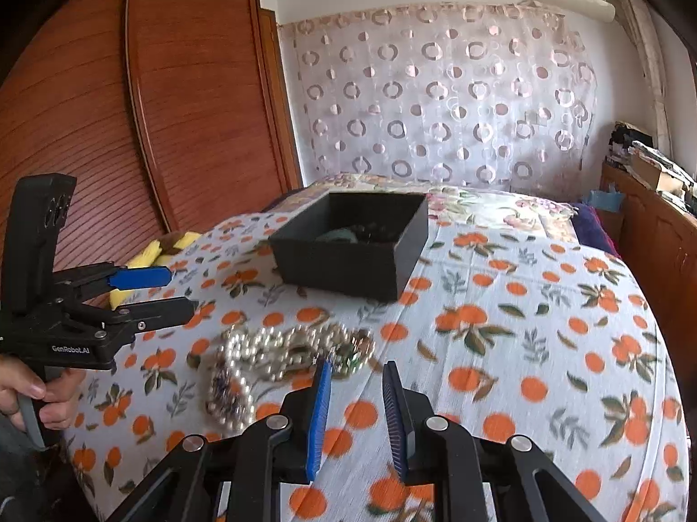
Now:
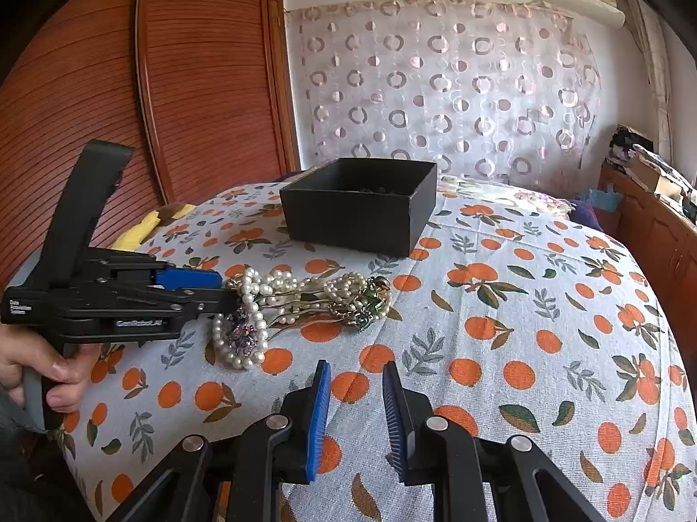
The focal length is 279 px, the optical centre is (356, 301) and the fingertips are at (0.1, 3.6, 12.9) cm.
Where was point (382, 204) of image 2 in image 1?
[366, 254]
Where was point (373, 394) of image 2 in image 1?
[356, 448]
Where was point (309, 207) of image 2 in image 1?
[296, 255]
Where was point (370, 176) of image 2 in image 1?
[361, 212]
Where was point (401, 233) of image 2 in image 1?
[387, 281]
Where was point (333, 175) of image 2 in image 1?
[323, 213]
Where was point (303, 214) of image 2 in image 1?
[291, 262]
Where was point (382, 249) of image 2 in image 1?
[371, 294]
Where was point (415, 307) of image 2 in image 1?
[400, 359]
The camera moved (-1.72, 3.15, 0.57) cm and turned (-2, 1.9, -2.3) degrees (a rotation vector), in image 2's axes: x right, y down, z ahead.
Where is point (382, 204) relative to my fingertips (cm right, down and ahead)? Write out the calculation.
In image 1: (366, 254)
Lens distortion: too large to triangulate
Depth ≈ 20.9 cm
Right of the camera ≈ 2.0 cm
Down from the camera ≈ -7.6 cm
Offset = (right, down, depth) - fingertips = (2.0, -7.6, 20.9) - (0.1, 3.6, 12.9) = (1.9, -11.2, 8.0) cm
If I closed now, would that point be between the fingertips? no
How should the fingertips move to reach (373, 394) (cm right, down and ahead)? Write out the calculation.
In image 1: (356, 448)
Lens distortion: too large to triangulate
Depth ≈ 14.3 cm
Right of the camera ≈ 0.9 cm
Down from the camera ≈ 5.0 cm
Offset = (right, down, depth) - fingertips = (0.9, 5.0, 14.3) - (0.1, 3.6, 12.9) = (0.8, 1.4, 1.4) cm
If I closed now, would that point be between the fingertips? maybe
